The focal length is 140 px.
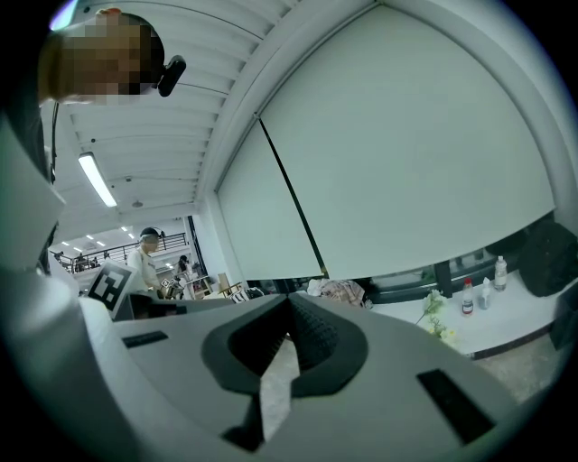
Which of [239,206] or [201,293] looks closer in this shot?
[239,206]

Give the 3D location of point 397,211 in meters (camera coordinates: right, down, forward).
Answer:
(0.641, -0.094, 0.669)

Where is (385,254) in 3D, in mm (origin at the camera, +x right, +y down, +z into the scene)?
(621, 176, 758)

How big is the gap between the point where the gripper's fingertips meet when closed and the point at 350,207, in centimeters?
90.3

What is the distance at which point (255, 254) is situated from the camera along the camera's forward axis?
74.59 inches

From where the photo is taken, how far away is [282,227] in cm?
138.9

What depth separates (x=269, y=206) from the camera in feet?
4.825

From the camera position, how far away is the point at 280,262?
151.1cm

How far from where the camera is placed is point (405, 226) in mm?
652

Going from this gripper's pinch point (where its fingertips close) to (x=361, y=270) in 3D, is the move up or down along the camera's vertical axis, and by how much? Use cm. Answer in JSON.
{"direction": "down", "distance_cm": 25.4}

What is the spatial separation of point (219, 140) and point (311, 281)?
2117 millimetres

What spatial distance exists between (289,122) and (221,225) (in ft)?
7.082

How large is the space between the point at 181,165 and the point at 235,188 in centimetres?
113.7

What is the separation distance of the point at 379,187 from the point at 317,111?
762 mm

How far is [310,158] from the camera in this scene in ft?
3.342

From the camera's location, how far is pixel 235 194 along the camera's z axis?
6.651 ft

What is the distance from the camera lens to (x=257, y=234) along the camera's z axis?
68.76 inches

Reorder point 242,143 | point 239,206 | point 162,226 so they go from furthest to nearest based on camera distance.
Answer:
point 162,226
point 239,206
point 242,143

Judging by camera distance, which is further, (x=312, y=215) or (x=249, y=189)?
(x=249, y=189)

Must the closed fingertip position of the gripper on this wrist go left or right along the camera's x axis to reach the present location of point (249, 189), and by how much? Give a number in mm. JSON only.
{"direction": "left", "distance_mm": 496}

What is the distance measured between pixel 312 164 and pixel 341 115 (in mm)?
425

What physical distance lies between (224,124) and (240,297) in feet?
7.108

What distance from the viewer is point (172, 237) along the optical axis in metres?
4.794

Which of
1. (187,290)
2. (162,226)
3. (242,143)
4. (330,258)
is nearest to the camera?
(330,258)

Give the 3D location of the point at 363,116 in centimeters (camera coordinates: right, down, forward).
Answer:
(48.6, -71.7, 66.9)

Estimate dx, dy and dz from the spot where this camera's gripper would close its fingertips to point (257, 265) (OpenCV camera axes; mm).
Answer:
(-434, 502, 1807)

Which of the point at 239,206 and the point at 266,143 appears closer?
the point at 266,143
